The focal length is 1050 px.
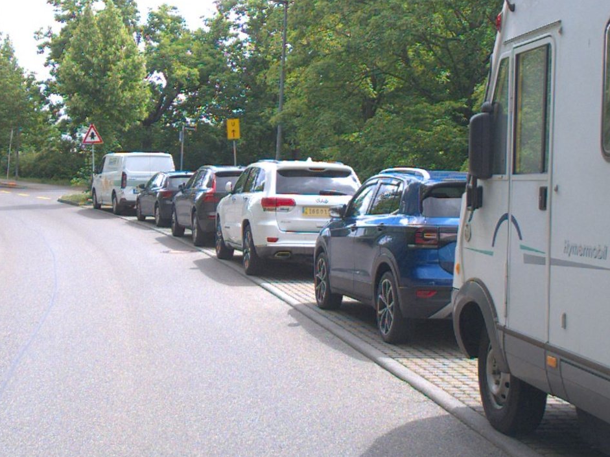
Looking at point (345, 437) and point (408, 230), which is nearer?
point (345, 437)

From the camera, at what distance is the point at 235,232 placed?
17.7 metres

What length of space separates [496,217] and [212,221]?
15.6 m

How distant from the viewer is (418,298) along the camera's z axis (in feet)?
31.2

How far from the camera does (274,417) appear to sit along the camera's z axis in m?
6.95

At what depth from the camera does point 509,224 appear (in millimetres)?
6143

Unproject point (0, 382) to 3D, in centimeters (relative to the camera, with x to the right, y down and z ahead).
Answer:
(-239, 116, 808)

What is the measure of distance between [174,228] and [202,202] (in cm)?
312

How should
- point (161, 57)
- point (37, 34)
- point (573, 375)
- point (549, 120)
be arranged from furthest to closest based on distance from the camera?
point (37, 34), point (161, 57), point (549, 120), point (573, 375)

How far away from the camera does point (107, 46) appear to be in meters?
41.0

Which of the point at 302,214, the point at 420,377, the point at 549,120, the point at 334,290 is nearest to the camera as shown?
the point at 549,120

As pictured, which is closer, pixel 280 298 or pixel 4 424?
pixel 4 424

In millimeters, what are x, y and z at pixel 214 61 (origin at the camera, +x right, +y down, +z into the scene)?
(-5079, -8929, 58284)

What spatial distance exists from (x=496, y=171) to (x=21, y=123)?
5484 centimetres

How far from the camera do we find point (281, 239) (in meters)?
15.6

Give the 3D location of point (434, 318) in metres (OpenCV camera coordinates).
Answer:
(1.13, 0.75, 9.40)

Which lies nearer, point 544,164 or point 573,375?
point 573,375

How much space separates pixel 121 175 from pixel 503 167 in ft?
91.4

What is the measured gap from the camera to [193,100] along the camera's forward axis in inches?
2368

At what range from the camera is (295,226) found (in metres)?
15.6

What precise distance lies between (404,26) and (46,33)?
4218 cm

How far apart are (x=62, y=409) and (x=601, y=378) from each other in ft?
12.4

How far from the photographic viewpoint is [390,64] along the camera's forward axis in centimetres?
2801
